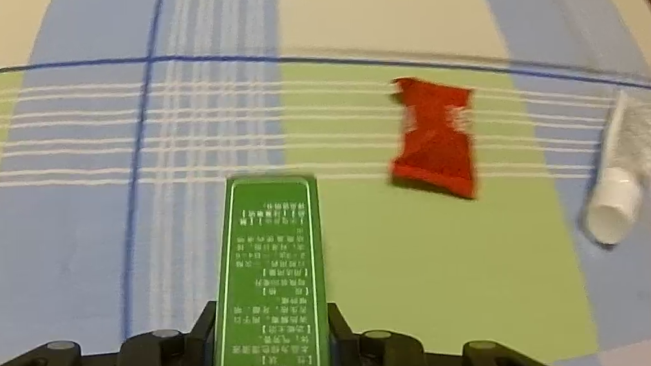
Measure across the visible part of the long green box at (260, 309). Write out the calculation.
Physical size ≈ 3.0 cm
Opposite edges: (216, 309), (327, 309)
Size in the image = 327 − 216 = 111 px
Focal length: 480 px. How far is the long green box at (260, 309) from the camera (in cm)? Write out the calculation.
Depth = focal length × physical size ÷ size in the image = 480 × 3.0 ÷ 111 = 13.0 cm
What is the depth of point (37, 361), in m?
0.09
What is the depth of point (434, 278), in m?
0.21
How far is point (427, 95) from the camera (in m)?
0.23
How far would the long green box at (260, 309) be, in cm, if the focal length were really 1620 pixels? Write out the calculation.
Depth = focal length × physical size ÷ size in the image = 1620 × 3.0 ÷ 111 = 43.8 cm
